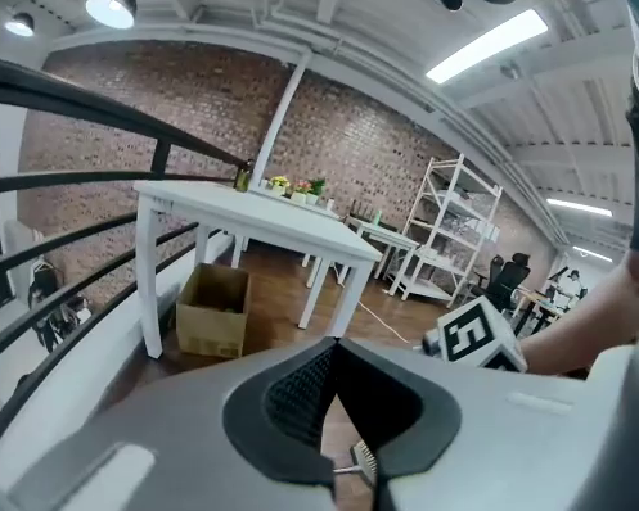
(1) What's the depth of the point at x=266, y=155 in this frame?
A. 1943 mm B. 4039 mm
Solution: A
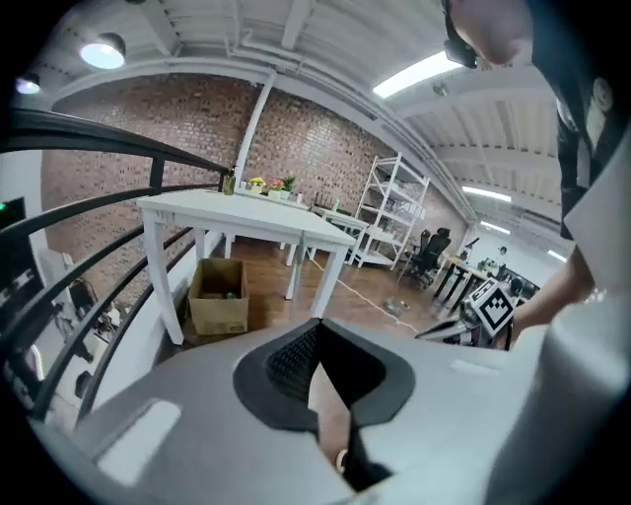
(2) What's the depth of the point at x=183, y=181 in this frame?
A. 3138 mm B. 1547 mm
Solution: B
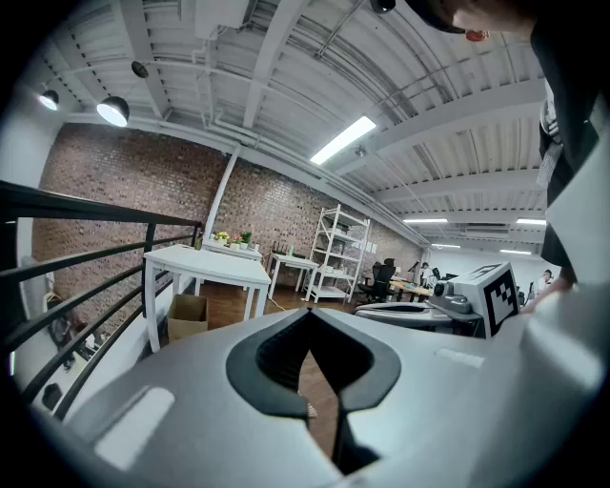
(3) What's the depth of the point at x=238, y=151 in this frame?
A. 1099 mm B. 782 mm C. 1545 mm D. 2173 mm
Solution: D
